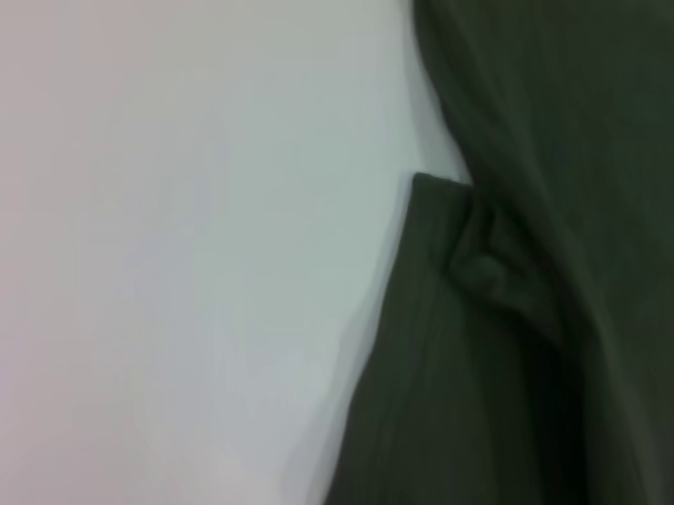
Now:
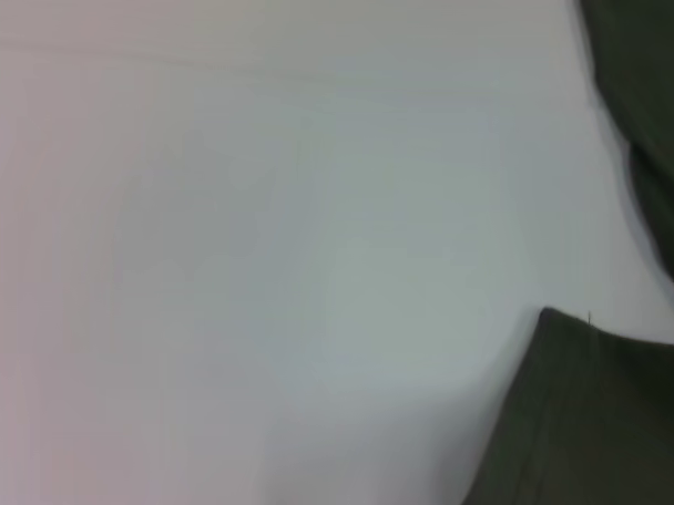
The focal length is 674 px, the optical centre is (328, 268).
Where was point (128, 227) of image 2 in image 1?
out of view
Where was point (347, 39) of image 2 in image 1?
out of view
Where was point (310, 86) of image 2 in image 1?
out of view
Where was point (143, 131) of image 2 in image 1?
out of view
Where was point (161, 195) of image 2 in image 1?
out of view
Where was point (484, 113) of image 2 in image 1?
out of view
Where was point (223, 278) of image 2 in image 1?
out of view
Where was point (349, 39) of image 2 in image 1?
out of view
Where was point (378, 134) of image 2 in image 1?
out of view
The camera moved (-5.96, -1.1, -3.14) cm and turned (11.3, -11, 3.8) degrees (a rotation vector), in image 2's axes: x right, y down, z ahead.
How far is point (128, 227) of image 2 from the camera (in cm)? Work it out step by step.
Same point in image 1: out of view, so can't triangulate
Depth ≈ 29.8 cm
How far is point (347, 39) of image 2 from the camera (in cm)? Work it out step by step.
Same point in image 1: out of view, so can't triangulate
Depth ≈ 36.8 cm
